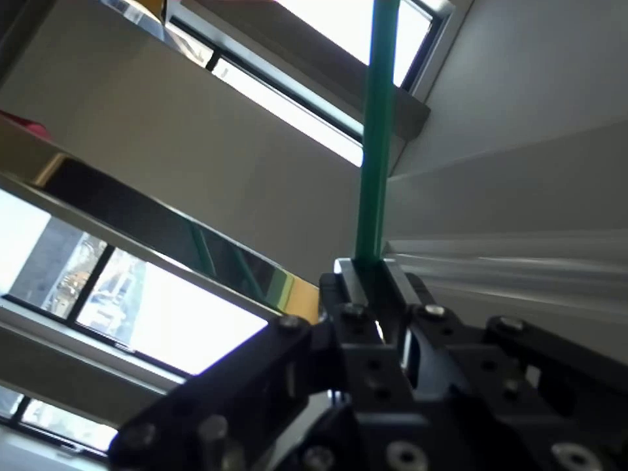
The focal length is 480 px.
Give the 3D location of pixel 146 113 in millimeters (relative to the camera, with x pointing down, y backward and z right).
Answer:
(-990, -3825, -1363)

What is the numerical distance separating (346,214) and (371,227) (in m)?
4.03

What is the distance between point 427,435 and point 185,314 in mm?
4669

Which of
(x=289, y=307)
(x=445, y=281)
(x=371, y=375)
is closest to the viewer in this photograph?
(x=371, y=375)

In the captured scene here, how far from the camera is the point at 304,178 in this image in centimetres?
411.6

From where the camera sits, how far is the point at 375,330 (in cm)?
12.2

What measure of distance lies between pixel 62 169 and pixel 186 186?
386.5 centimetres

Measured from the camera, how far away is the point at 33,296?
4.23 m

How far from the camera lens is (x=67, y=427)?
4.67 meters

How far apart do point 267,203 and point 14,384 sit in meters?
2.75

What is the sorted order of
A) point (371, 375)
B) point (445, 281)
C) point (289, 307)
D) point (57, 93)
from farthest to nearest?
1. point (57, 93)
2. point (445, 281)
3. point (289, 307)
4. point (371, 375)

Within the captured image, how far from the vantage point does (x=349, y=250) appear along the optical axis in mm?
4223

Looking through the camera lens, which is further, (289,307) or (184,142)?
(184,142)

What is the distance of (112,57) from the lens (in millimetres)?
3767

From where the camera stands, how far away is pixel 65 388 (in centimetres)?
418.3

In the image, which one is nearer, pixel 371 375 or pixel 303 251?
pixel 371 375

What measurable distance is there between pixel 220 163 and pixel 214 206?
361 millimetres

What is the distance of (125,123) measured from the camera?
3795mm

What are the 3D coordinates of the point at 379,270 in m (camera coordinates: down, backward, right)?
(0.012, -0.159, 0.021)

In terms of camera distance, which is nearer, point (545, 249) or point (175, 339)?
point (545, 249)

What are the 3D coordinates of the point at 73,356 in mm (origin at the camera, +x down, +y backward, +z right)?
(1094, -4222, -2177)

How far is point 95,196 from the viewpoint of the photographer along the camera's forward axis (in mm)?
232

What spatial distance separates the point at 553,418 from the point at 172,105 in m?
4.12
